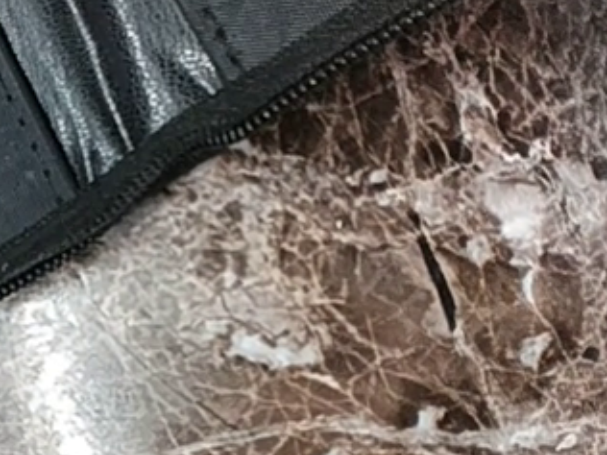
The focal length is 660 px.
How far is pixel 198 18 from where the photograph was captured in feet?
0.34

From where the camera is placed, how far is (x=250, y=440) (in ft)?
0.37

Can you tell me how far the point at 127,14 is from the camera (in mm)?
105

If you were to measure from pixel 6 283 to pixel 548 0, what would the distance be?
0.356 ft

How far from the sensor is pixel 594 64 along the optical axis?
0.11 m

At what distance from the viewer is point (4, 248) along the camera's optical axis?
10.7 centimetres

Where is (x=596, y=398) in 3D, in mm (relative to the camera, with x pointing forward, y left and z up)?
(112, -55, -30)

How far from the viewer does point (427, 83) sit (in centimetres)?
11.2

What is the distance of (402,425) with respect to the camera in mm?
113

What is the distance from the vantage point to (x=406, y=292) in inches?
4.43

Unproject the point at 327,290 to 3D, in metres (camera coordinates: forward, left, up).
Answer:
(0.113, -0.004, -0.011)

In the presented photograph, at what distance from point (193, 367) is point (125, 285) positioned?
0.062 ft

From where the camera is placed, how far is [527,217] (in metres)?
0.11

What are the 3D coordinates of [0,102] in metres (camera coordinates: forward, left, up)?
(0.106, 0.053, 0.023)

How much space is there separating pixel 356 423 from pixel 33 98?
81 mm

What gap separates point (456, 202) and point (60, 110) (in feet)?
0.23

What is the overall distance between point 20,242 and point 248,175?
0.04m
